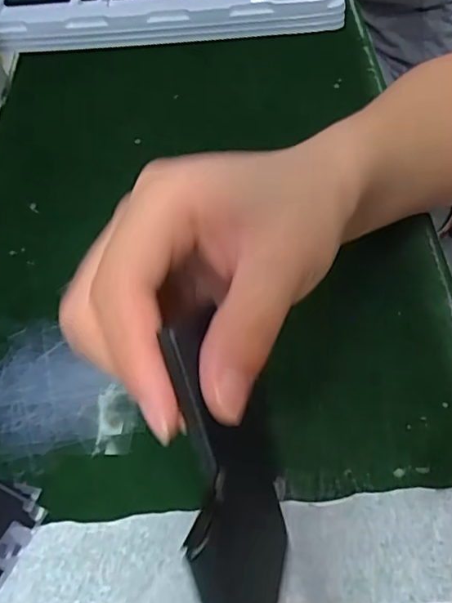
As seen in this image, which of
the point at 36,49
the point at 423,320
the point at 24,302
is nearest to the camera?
the point at 423,320

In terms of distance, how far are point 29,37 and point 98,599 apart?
427mm

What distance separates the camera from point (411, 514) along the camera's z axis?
0.23 meters

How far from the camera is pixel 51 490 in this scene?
259 mm

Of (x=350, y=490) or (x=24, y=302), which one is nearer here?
(x=350, y=490)

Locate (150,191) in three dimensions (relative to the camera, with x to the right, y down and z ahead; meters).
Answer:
(-0.022, -0.033, 0.162)

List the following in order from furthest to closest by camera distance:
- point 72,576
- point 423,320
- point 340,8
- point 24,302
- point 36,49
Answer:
1. point 36,49
2. point 340,8
3. point 24,302
4. point 423,320
5. point 72,576

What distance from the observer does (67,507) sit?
254 mm

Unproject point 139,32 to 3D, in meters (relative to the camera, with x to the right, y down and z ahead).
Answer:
(-0.072, -0.224, 0.443)

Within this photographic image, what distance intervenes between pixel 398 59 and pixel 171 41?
1.314 ft

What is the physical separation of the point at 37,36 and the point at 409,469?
1.448 ft

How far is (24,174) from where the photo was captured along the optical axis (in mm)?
384

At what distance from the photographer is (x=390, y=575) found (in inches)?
8.64

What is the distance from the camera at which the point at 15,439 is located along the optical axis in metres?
0.28

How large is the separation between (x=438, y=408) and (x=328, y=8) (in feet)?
1.09

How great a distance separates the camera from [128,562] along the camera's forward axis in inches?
9.41

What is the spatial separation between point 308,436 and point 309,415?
10 mm

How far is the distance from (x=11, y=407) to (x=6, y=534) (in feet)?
0.20

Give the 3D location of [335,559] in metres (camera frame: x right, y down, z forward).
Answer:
(0.046, 0.106, 0.226)

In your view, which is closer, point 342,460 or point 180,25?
point 342,460

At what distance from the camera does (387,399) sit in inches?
10.19

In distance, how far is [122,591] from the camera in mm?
234
